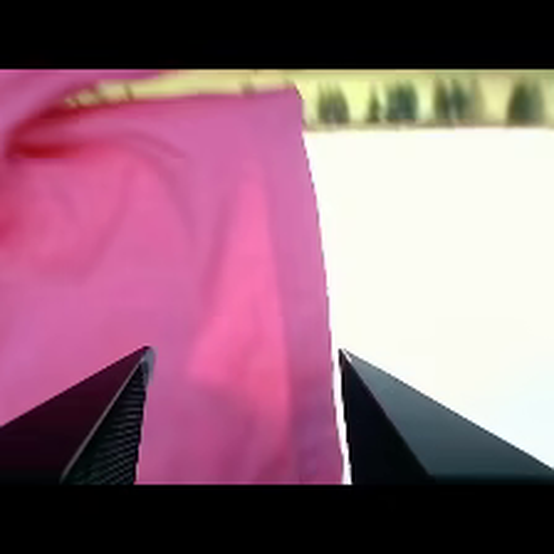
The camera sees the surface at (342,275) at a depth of 28.6 cm.
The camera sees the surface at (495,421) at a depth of 27.6 cm.
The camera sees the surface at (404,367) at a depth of 28.3 cm.
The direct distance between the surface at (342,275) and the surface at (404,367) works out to 5.5 cm.
